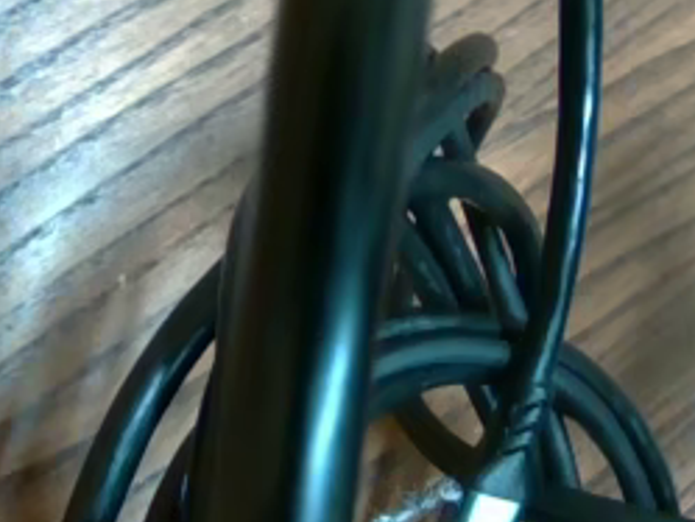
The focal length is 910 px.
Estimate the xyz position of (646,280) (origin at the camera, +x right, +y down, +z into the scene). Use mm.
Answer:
(64, 4, 201)

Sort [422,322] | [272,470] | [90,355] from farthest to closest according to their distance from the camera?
1. [90,355]
2. [422,322]
3. [272,470]

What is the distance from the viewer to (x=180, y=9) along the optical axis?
0.151 metres

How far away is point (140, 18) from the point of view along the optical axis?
14.8 cm

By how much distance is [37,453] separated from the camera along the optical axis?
139 millimetres

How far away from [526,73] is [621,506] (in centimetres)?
9.6

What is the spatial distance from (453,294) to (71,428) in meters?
0.064

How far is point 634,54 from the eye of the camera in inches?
7.89

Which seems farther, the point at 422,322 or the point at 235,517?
the point at 422,322

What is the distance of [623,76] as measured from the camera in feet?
0.653

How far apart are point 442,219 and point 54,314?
0.062m

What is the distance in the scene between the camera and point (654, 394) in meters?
0.202

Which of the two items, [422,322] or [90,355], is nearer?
[422,322]

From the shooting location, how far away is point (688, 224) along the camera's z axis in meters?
0.208

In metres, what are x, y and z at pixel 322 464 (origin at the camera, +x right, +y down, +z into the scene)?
(-0.002, 0.016, 0.072)

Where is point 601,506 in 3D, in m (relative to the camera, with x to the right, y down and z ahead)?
(0.033, 0.032, 0.120)

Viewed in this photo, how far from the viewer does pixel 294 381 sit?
73 millimetres

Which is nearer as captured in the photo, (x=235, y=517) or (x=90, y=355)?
(x=235, y=517)

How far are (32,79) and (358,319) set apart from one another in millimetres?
88

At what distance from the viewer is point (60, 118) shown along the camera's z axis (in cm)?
14.1

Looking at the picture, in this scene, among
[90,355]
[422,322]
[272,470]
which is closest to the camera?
[272,470]

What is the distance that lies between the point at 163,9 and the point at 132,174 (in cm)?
2.8

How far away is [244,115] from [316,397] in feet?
0.303
